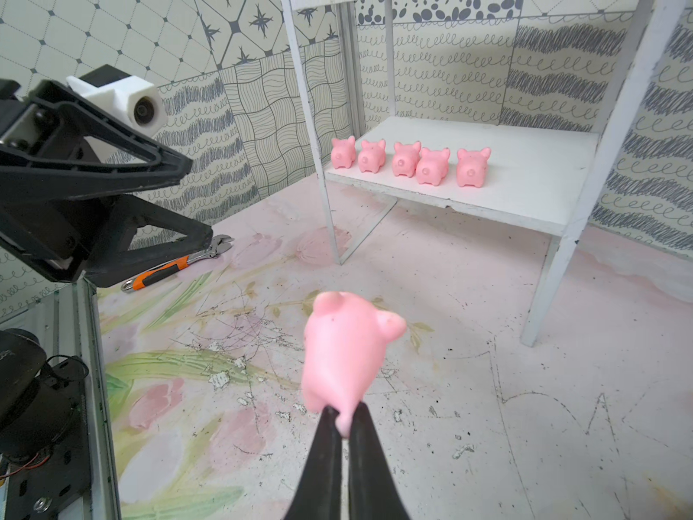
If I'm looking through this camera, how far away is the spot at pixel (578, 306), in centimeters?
38.6 cm
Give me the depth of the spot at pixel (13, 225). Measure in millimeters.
137 mm
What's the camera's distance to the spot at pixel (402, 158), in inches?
12.9 in
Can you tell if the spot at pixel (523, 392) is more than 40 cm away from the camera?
no
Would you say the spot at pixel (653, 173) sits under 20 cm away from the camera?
no
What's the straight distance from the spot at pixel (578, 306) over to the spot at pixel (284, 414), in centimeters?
39.2 cm
